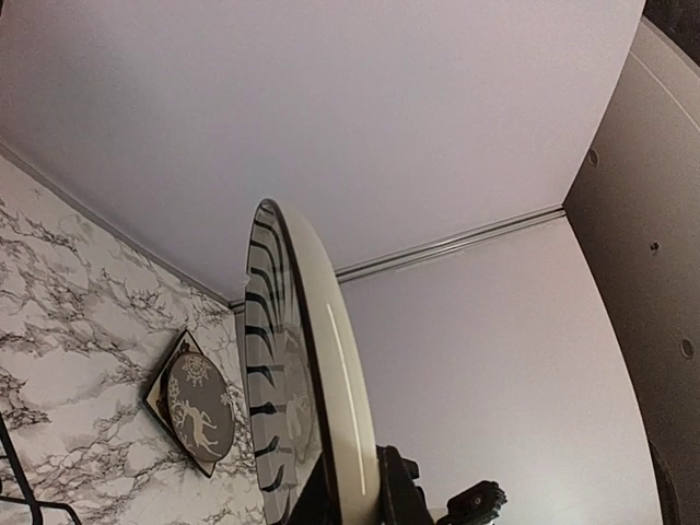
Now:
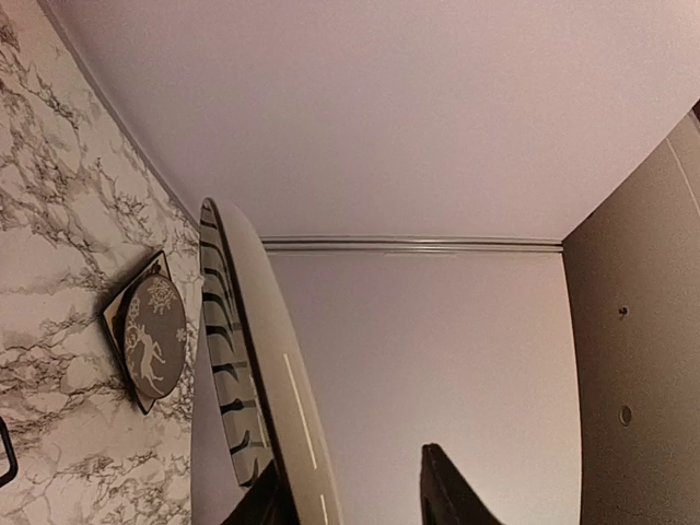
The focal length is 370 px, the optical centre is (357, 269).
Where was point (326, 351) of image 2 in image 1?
[365, 377]
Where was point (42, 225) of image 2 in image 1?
[71, 342]
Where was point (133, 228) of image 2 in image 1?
[154, 318]
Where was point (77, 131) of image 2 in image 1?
[76, 253]
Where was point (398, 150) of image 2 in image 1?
[367, 177]
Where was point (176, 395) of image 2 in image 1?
[236, 453]
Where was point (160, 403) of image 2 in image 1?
[221, 464]
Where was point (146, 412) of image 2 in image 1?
[209, 476]
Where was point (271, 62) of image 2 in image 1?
[220, 142]
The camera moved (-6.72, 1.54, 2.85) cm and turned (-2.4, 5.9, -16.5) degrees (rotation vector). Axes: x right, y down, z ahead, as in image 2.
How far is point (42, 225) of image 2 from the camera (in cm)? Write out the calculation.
Same point in image 1: (71, 342)
Lens distortion: too large to triangulate
Depth ≈ 32.3 cm
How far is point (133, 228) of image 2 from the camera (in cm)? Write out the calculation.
Same point in image 1: (154, 318)
Lens distortion: too large to triangulate
Depth ≈ 53.6 cm
